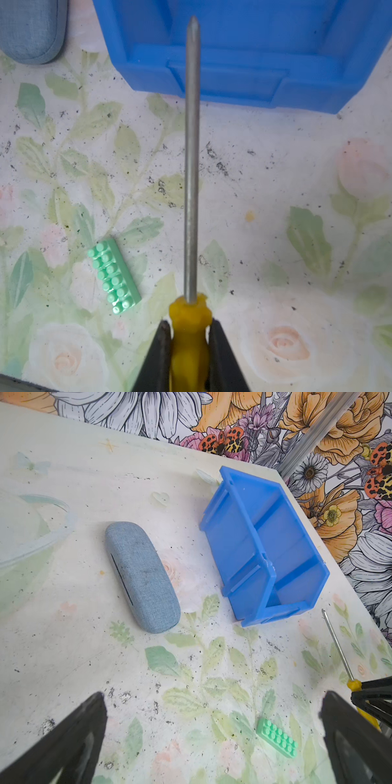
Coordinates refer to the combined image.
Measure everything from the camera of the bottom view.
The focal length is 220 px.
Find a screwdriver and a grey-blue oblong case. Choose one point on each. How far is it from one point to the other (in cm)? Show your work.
Screwdriver: at (338, 646), depth ≈ 47.5 cm
Grey-blue oblong case: at (142, 577), depth ≈ 28.5 cm
Difference in the image plane ≈ 38.4 cm
Depth difference = 47.5 − 28.5 = 19.0 cm
Straight-line distance = √(difference in the image plane² + depth difference²) = √(38.4² + 19.0²) = 42.8 cm
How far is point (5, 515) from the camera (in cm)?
27.5
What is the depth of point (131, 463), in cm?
43.6
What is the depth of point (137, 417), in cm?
48.4
